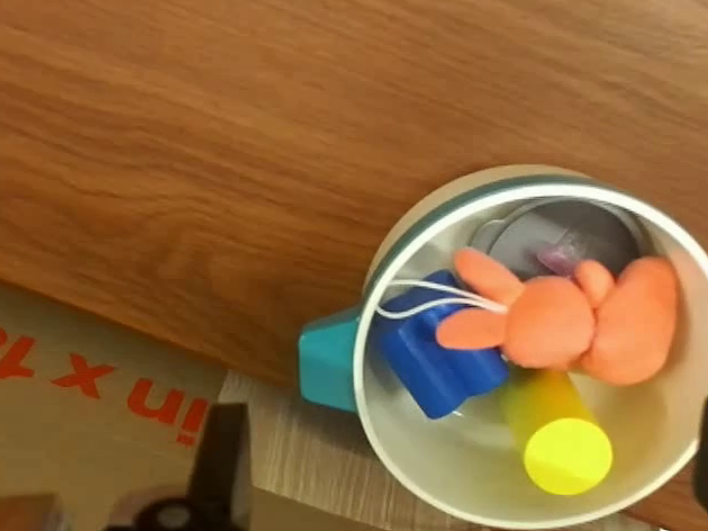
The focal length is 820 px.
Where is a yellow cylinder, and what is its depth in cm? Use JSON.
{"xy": [568, 458], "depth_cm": 27.8}
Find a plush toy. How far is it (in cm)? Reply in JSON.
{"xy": [553, 325], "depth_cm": 28.8}
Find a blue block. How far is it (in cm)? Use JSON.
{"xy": [435, 358], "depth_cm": 29.8}
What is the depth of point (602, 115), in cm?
30.6
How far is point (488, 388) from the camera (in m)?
0.301
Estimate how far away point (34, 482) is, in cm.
30.4
